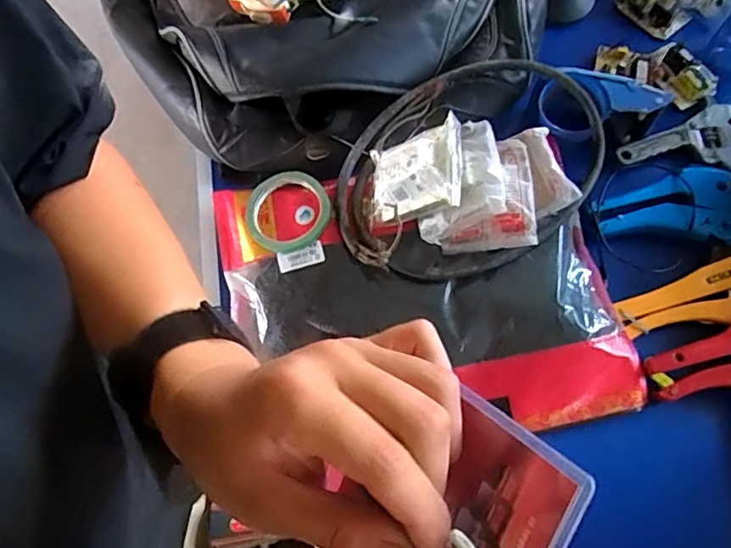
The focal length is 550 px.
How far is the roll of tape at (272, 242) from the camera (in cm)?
61.4
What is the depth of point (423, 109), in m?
0.603
